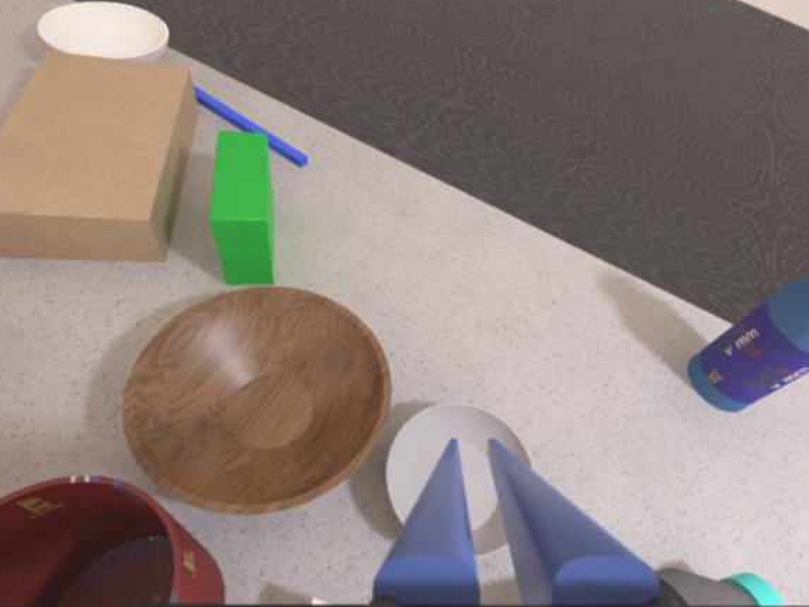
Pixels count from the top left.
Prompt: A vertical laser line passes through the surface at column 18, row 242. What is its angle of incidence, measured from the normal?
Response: Roughly 90°

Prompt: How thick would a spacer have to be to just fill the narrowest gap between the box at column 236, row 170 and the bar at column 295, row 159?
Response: Roughly 1.8 inches

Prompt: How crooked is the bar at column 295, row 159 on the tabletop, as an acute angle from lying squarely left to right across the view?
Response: Roughly 35°

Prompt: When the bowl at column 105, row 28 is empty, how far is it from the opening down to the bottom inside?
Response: Roughly 1.2 inches

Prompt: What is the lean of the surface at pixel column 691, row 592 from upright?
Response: Roughly 55°

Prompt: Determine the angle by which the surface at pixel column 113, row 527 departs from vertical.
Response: Roughly 1°

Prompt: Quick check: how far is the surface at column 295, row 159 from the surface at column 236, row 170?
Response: Roughly 4.2 inches

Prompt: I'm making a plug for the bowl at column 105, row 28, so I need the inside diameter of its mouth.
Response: Roughly 3.5 inches

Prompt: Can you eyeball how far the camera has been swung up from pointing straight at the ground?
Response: Roughly 38°

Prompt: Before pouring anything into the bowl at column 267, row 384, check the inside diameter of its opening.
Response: Roughly 4.7 inches

